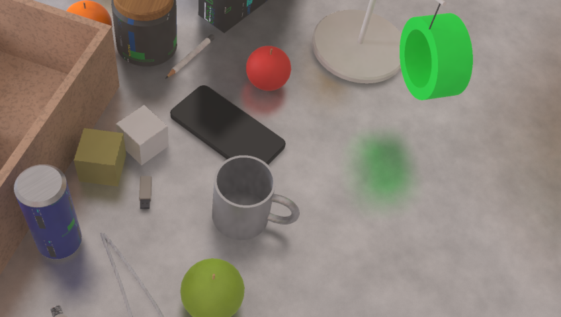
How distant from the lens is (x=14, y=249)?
0.79 metres

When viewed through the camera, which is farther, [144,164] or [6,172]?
[144,164]

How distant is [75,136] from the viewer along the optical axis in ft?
2.82

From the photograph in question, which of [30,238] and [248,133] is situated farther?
[248,133]

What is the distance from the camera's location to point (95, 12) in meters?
0.94

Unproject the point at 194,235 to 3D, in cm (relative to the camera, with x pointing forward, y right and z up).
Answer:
(83.5, -10.8, -9.7)

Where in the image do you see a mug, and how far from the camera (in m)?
[247,189], 0.871 m

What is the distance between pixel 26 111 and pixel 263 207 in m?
0.37

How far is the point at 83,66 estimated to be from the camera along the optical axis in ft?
2.66

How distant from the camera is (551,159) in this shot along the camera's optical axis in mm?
970

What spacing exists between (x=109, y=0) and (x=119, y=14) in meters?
0.16

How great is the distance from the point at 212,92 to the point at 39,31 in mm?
246

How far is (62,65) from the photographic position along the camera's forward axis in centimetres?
93.8

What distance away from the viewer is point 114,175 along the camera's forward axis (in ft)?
2.75

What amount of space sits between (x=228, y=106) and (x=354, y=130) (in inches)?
7.25

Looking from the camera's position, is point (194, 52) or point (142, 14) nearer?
point (142, 14)

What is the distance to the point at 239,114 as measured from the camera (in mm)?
939

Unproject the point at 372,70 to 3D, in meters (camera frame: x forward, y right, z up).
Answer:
(1.007, 0.138, 0.132)

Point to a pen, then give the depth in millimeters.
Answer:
(190, 55), 990 millimeters

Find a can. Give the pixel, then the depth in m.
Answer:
(49, 211), 0.700 m

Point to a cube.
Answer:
(100, 157)
